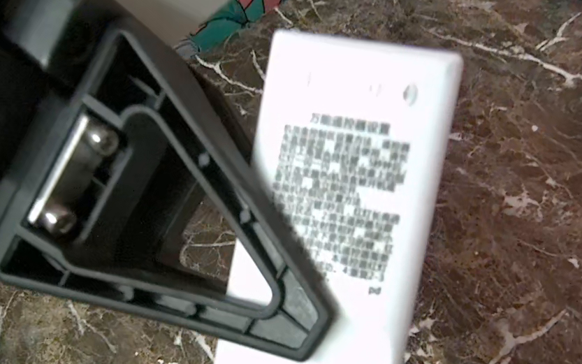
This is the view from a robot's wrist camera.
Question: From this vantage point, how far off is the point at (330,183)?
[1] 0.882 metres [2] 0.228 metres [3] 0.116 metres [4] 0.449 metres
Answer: 3

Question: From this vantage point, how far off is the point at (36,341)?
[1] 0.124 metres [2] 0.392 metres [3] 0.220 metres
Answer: 2

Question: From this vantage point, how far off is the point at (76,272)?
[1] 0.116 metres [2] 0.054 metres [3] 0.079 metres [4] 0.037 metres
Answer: 1

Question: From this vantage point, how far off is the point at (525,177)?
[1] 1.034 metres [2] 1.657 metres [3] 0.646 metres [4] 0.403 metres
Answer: 4

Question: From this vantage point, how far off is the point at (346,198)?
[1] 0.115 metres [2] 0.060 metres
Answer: 1

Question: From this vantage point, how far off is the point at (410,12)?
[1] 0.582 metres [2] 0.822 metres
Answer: 1

